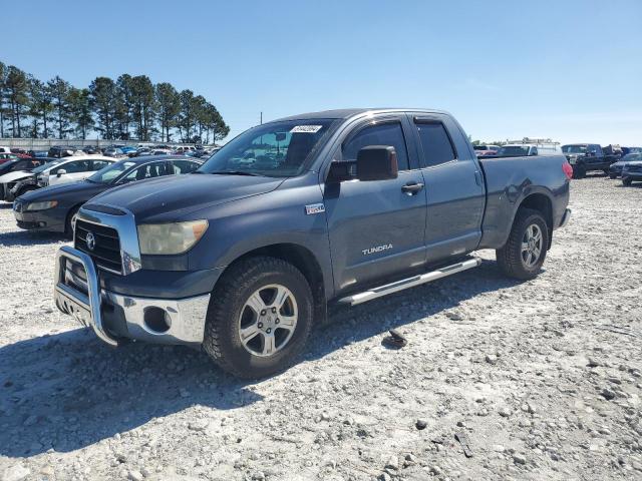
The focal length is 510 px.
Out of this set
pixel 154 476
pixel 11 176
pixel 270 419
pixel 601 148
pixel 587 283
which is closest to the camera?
pixel 154 476

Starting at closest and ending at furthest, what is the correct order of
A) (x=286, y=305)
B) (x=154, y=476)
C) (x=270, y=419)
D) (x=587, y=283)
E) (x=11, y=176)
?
(x=154, y=476) → (x=270, y=419) → (x=286, y=305) → (x=587, y=283) → (x=11, y=176)

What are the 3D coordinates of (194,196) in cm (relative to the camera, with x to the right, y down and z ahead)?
(-85, -29, 339)

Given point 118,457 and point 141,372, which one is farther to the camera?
point 141,372

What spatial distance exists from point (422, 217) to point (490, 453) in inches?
89.6

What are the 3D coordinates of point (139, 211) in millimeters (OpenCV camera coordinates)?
(-1178, -186, 3291)

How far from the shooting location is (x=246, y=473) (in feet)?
8.47

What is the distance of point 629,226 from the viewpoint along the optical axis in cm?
1027

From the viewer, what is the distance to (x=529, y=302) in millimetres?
5273

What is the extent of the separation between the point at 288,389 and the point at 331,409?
0.41 m

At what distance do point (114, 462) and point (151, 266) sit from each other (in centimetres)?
114

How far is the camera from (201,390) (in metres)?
3.51

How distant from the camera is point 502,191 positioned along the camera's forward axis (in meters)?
5.38

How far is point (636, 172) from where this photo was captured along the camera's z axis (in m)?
21.4

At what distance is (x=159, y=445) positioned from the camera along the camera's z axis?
2.87 m

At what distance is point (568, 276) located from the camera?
6266mm

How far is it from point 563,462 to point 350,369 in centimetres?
156

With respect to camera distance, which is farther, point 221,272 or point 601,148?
point 601,148

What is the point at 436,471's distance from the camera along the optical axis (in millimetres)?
2541

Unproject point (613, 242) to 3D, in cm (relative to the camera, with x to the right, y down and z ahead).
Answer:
(495, 3, 856)

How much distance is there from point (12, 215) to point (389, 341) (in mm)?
12645

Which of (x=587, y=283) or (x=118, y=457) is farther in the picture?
(x=587, y=283)

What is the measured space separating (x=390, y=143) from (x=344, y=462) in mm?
2783
